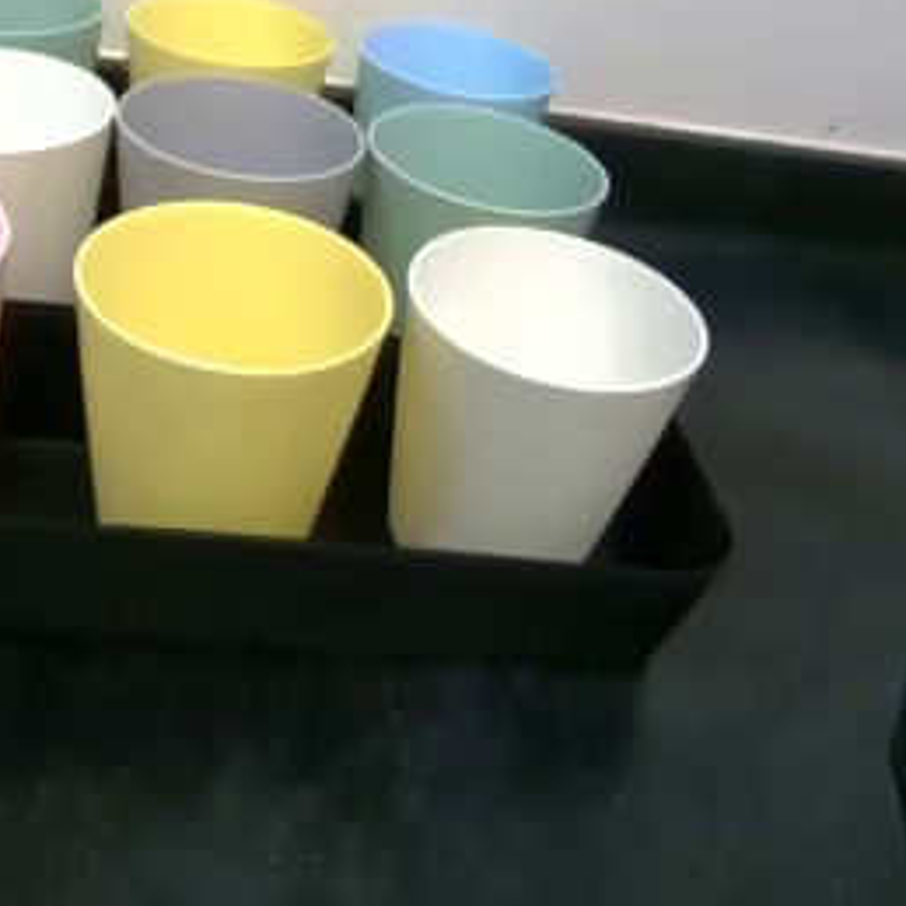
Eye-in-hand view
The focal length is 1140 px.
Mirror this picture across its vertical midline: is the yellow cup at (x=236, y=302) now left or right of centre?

Right

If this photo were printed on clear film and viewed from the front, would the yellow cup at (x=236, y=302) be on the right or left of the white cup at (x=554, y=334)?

Left

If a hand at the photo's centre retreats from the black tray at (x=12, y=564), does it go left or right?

Right

